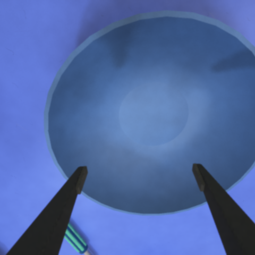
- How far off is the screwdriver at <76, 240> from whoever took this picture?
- Maybe 273 mm.
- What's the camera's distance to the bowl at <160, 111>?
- I'd say 183 mm.
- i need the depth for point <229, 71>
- I'd estimate 138 mm.
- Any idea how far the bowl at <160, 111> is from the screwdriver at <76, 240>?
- I get 234 mm.
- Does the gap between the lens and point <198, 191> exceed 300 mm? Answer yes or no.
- No
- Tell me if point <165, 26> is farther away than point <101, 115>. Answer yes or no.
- No
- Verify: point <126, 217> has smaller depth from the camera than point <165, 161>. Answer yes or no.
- No
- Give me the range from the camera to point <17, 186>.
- Somewhere near 240 mm.
